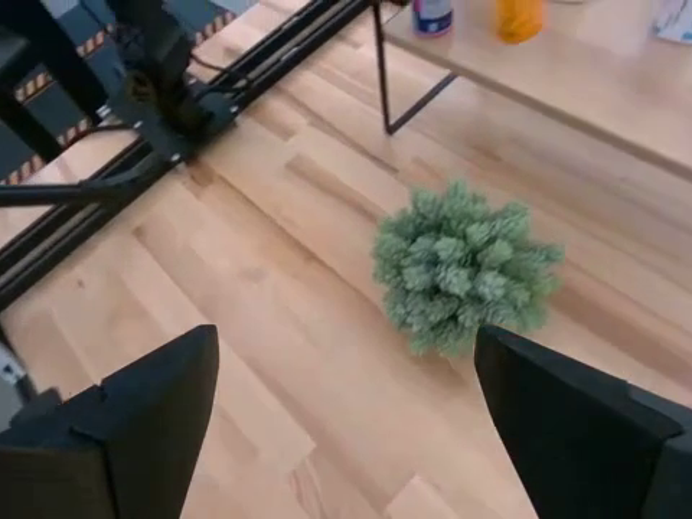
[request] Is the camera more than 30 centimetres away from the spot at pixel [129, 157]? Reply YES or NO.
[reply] YES
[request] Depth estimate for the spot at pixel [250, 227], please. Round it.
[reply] 57 centimetres
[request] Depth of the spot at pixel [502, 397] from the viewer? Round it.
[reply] 10 centimetres
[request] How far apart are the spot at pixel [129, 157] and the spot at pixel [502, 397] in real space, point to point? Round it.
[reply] 66 centimetres
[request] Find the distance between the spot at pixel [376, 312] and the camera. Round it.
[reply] 49 centimetres
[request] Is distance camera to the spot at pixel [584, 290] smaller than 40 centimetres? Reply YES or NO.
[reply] NO
